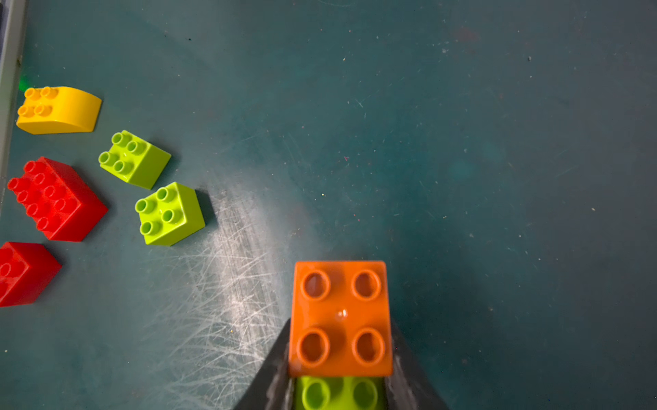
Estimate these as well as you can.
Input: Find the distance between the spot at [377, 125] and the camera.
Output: Its depth is about 18.4 cm.
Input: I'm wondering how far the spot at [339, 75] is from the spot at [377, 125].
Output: Somewhere around 5.8 cm.
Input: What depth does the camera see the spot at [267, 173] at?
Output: Approximately 18.6 cm.
